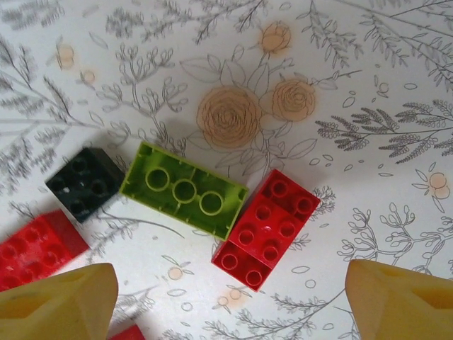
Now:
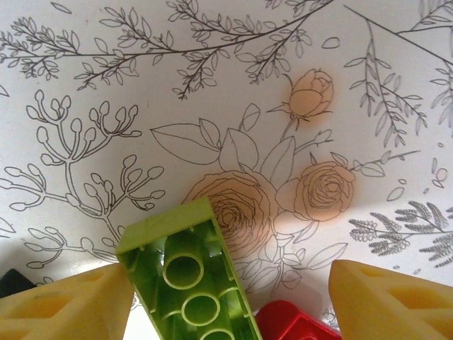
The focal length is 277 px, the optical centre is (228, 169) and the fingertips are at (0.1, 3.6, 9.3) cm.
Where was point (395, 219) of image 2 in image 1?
[352, 121]
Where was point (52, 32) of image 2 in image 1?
[131, 14]
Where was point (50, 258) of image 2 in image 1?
[120, 142]
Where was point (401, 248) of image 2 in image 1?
[362, 145]
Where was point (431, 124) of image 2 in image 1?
[366, 51]
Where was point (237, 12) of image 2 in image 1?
out of view
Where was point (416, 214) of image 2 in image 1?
[369, 118]
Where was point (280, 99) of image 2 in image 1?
[256, 41]
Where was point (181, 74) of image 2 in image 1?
[196, 31]
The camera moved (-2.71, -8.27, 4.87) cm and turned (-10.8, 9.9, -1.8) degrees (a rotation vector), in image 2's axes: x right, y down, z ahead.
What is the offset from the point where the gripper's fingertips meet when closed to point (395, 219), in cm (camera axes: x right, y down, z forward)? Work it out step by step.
Match in image 1: (352, 121)
Lens distortion: small
With the camera's turn undone = (352, 121) rotated by (10.8, -9.9, 1.8) degrees = (305, 73)
Disparity in y = 73 - 219 = -146 px
Pixels from centre = 73 - 169 = -96 px
Depth = (focal length * move down - pixels from centre * move ahead) / disparity = (277 * (-8.27) - (-96) * 4.87) / (-146) = (-2290.79 - (-467.52)) / (-146) = -1823.27 / (-146) = 12.5 cm
Right of the camera = (x - centre x) * depth / focal length = (395 - 228) * 12.5 / 277 = 7.5 cm
Down from the camera = (y - centre y) * depth / focal length = (219 - 169) * 12.5 / 277 = 2.3 cm
From the fingertips = (right, down, depth) - fingertips = (7.5, 2.3, 12.5) - (0.1, 3.6, 9.3) = (7.4, -1.3, 3.2) cm
Between the fingers? no
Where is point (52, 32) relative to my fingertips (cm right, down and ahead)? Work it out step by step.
Match in image 1: (131, 14)
Lens distortion: small
With the camera's turn undone = (131, 14) rotated by (10.8, -9.9, 1.8) degrees = (60, -87)
Disparity in y = -87 - 32 = -119 px
Pixels from centre = -87 - 169 = -256 px
Depth = (focal length * move down - pixels from centre * move ahead) / disparity = (277 * (-8.27) - (-256) * 4.87) / (-119) = (-2290.79 - (-1246.72)) / (-119) = -1044.07 / (-119) = 8.8 cm
Right of the camera = (x - centre x) * depth / focal length = (52 - 228) * 8.8 / 277 = -5.6 cm
Down from the camera = (y - centre y) * depth / focal length = (32 - 169) * 8.8 / 277 = -4.4 cm
From the fingertips = (right, down, depth) - fingertips = (-5.6, -4.4, 8.8) - (0.1, 3.6, 9.3) = (-5.7, -8.0, -0.5) cm
Between the fingers? no
